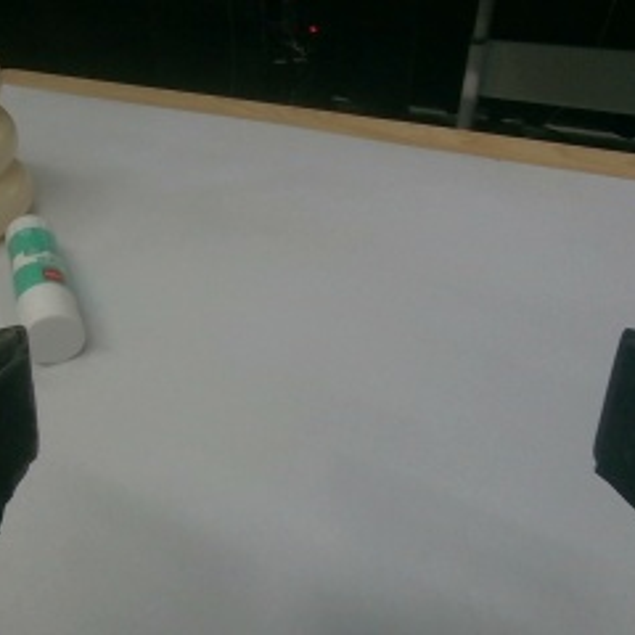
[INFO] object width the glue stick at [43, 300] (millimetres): 22
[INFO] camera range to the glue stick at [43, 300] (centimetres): 24.2
